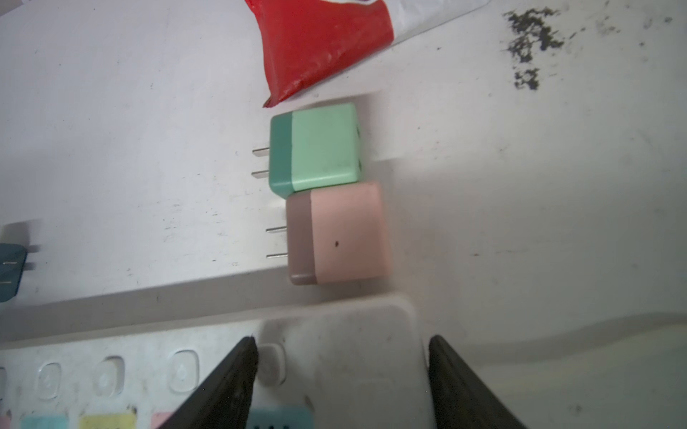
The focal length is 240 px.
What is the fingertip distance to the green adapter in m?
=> 0.089 meters
